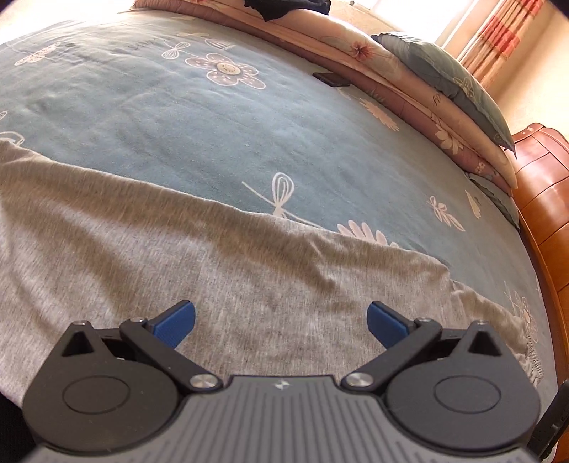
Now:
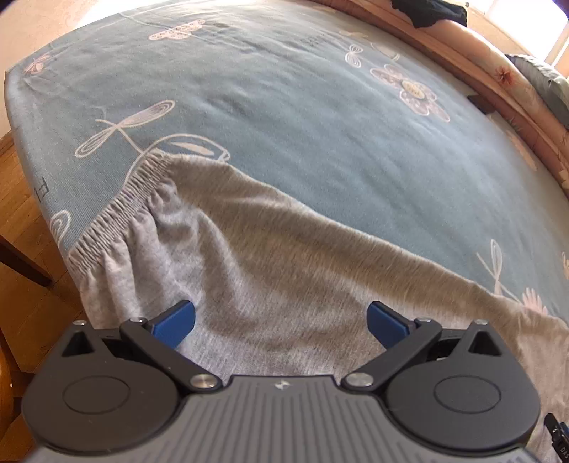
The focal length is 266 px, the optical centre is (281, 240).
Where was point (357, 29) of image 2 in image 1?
[202, 30]
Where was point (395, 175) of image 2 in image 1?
[152, 129]
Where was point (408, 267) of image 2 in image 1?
[120, 189]
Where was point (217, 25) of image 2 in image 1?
[67, 45]
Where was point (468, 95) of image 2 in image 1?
[315, 72]
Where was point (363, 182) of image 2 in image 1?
[114, 139]
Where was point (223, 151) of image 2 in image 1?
[21, 138]
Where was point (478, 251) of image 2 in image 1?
[247, 181]
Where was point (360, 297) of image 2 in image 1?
[70, 217]
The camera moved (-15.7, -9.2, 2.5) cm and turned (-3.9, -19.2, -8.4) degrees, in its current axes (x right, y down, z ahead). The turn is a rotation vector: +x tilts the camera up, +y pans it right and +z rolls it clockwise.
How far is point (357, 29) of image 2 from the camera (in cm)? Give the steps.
In image 1: (202, 30)
Lens distortion: too large to triangulate
Depth ≈ 55.3 cm
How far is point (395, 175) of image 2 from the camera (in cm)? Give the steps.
In image 1: (152, 129)
Lens distortion: too large to triangulate
Depth ≈ 26.1 cm
